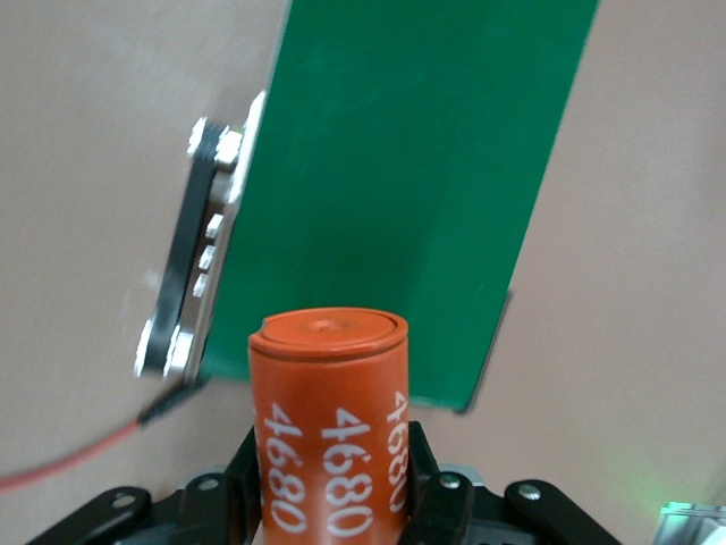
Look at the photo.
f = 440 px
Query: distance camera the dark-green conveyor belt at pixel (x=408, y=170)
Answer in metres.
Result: Close to 0.215 m.
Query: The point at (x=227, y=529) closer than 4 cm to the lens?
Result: Nope
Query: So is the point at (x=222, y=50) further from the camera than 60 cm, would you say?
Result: Nope
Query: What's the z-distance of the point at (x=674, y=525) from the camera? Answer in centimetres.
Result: Depth: 44.4 cm.
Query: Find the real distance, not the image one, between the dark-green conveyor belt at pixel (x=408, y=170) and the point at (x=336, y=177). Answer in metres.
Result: The distance is about 0.036 m.
